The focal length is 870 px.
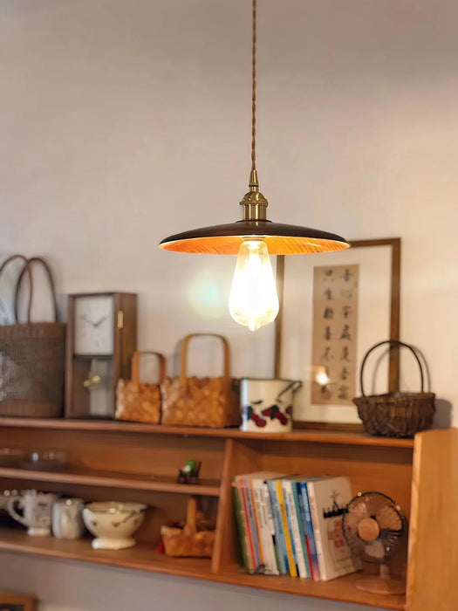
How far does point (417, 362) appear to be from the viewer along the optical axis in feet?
7.73

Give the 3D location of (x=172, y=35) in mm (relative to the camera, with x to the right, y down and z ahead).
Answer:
(-185, -881, 2855)

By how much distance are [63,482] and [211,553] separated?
59cm

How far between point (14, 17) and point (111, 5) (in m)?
0.43

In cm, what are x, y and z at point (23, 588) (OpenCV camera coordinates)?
(-68, 94, 291)

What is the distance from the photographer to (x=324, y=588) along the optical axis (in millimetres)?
2158

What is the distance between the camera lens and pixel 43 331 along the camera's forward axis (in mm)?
2805

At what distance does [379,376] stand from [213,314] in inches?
22.6

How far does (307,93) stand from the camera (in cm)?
260

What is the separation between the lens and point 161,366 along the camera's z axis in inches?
108

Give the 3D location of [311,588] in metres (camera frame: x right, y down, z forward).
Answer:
(0.20, 0.70, 2.16)

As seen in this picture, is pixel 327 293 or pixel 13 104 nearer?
pixel 327 293

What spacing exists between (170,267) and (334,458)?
0.80 metres

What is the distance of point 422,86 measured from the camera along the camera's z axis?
242 cm

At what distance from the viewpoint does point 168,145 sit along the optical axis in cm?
282

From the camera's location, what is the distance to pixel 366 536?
2197 millimetres

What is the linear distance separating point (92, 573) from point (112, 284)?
929 mm

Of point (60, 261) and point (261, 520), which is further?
point (60, 261)

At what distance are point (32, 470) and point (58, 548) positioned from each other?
295 mm

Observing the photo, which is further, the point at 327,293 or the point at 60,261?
the point at 60,261

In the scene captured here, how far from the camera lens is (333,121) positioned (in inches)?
100
